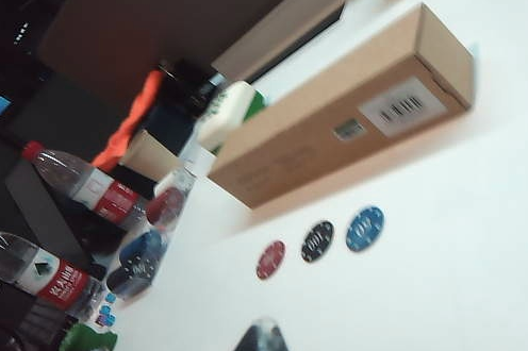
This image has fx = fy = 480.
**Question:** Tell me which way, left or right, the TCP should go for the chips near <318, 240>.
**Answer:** right

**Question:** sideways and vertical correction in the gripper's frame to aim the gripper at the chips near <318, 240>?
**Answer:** right 1.2cm, down 20.7cm

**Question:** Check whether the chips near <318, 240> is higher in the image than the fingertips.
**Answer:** yes

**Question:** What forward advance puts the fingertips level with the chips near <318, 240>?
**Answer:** 24.3cm

